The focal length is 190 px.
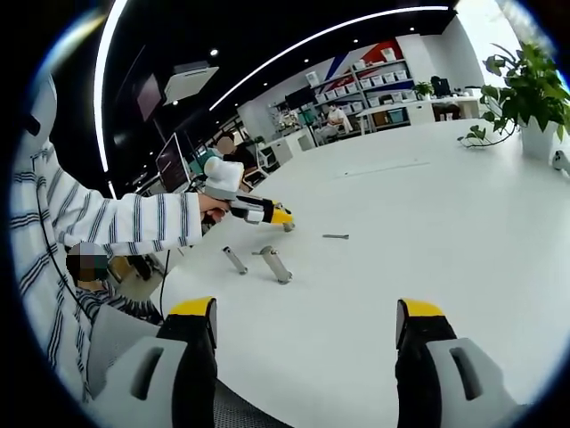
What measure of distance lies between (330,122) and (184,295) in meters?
4.535

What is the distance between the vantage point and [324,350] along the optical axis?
16.7cm

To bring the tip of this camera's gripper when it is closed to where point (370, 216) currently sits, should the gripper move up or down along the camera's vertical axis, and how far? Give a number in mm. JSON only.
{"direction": "up", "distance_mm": 65}

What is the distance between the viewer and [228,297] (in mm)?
306

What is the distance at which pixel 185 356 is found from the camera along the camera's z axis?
0.068m

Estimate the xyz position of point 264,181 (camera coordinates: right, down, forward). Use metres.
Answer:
(-0.165, -0.186, 0.935)

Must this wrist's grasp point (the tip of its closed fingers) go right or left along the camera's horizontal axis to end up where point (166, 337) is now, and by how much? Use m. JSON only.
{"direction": "left", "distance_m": 0.086}

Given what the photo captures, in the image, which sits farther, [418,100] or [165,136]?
[418,100]

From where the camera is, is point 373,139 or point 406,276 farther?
point 373,139

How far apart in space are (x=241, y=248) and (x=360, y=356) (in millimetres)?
365

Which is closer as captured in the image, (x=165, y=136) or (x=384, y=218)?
(x=384, y=218)

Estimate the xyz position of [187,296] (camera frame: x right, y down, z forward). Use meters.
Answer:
(-0.255, 0.182, 0.355)

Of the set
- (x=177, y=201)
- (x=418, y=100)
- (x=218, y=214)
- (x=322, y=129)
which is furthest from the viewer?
(x=322, y=129)

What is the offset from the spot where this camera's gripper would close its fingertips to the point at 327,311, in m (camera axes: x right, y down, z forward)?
(0.033, 0.055, 0.087)

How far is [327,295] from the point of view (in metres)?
0.234

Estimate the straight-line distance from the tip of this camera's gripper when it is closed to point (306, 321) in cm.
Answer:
10.9

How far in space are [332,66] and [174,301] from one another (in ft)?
19.519

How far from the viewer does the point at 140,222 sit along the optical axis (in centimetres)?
24.8

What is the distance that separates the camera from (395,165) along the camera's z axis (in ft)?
1.558

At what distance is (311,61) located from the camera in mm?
4016

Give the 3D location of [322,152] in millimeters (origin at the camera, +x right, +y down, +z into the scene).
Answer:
(140, -363, 988)

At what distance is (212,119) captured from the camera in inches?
66.45

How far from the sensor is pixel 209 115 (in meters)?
1.648

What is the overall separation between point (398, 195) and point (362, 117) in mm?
2906

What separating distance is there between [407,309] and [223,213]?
0.342 m

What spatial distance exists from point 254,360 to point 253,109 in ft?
20.685

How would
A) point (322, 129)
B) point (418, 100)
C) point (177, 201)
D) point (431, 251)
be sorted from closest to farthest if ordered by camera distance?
1. point (431, 251)
2. point (177, 201)
3. point (418, 100)
4. point (322, 129)
